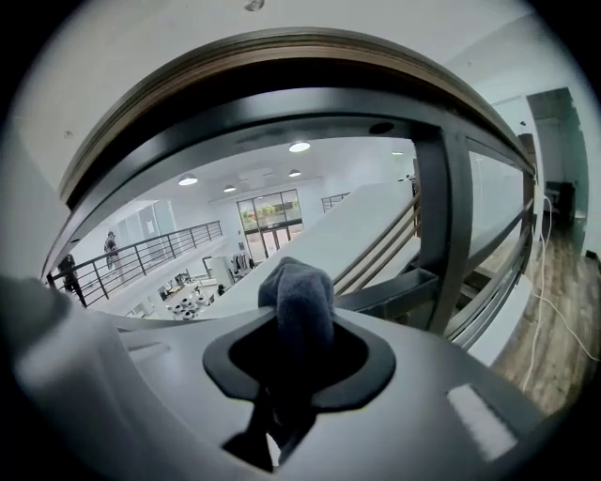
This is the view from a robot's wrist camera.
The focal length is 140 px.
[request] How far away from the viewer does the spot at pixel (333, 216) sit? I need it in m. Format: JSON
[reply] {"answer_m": 1.62}
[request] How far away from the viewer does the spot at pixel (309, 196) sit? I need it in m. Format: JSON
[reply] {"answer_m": 7.64}
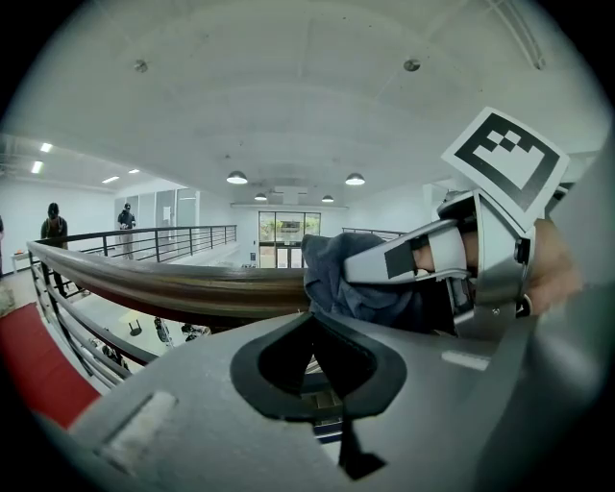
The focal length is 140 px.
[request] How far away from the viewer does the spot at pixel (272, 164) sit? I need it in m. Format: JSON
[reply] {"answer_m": 4.68}
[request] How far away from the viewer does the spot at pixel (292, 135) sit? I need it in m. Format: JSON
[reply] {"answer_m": 3.29}
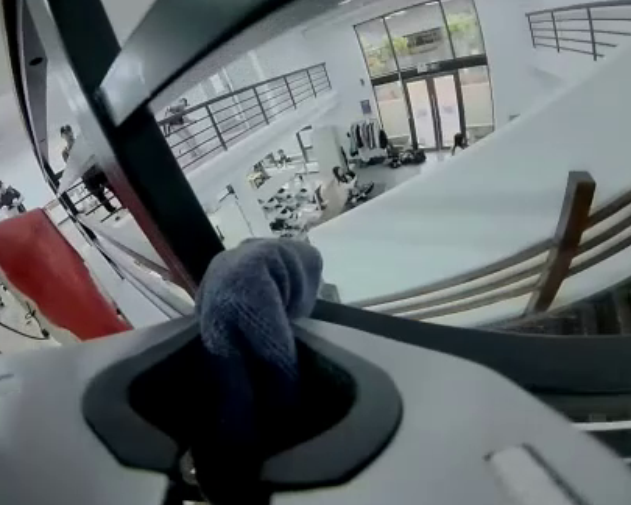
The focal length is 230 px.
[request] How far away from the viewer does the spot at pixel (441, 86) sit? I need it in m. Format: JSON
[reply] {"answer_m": 5.61}
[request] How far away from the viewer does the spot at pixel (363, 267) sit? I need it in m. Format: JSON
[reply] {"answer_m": 2.39}
